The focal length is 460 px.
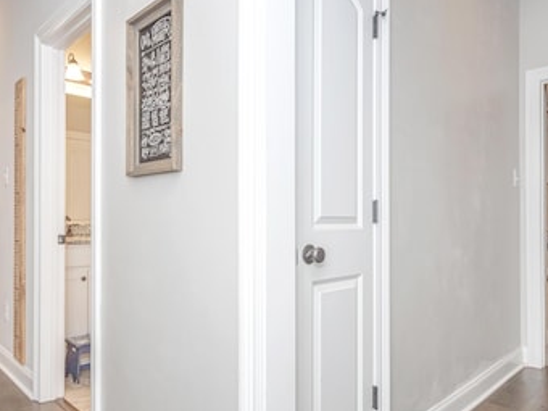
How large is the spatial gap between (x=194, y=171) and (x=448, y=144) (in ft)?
5.03

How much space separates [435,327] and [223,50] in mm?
1686

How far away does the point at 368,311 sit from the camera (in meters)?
1.79

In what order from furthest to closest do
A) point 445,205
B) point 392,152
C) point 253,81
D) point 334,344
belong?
point 445,205 → point 392,152 → point 334,344 → point 253,81

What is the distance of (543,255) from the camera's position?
3241 millimetres

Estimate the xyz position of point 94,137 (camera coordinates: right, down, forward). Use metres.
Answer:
(-0.81, -0.30, 2.05)

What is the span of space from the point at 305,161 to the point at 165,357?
835mm

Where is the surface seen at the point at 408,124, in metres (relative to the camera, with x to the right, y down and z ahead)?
(0.61, -0.36, 2.10)

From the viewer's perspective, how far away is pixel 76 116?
168 inches

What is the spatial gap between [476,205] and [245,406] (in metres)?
2.01

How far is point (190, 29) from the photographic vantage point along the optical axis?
1.49 metres

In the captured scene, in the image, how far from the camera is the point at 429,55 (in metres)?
2.28

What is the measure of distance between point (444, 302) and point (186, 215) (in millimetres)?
1505

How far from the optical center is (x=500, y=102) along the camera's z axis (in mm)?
3027

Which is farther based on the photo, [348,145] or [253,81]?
[348,145]

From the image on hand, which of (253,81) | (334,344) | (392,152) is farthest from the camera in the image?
(392,152)

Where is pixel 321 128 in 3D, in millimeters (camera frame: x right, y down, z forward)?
(167, -270, 1618)

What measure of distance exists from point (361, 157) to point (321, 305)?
0.61 metres

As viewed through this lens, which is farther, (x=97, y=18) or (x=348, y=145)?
(x=97, y=18)

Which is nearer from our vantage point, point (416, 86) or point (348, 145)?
point (348, 145)

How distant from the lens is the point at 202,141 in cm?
143

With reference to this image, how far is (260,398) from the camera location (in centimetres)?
123

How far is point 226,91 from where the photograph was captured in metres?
1.35
